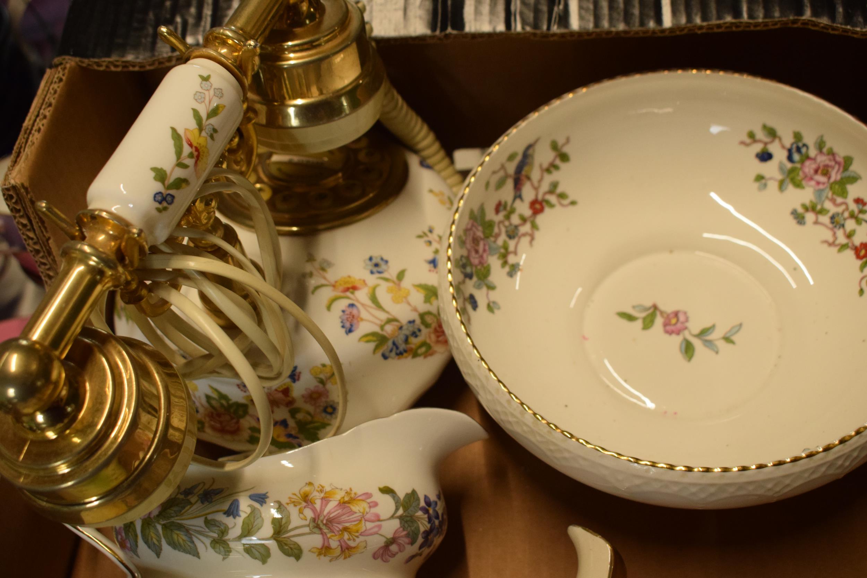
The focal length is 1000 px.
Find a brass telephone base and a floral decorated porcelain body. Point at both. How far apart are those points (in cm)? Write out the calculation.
Brass telephone base: pixel (325, 186), depth ~ 54.5 cm
Floral decorated porcelain body: pixel (355, 320), depth ~ 50.8 cm
Offset across the image ~ 7.5 cm
Depth offset = 54.5 - 50.8 = 3.7 cm
Distance = sqrt(offset across the image**2 + depth offset**2) = sqrt(7.5**2 + 3.7**2) = 8.4 cm
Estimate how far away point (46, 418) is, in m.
0.362
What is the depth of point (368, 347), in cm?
50.7
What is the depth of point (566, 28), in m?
0.513
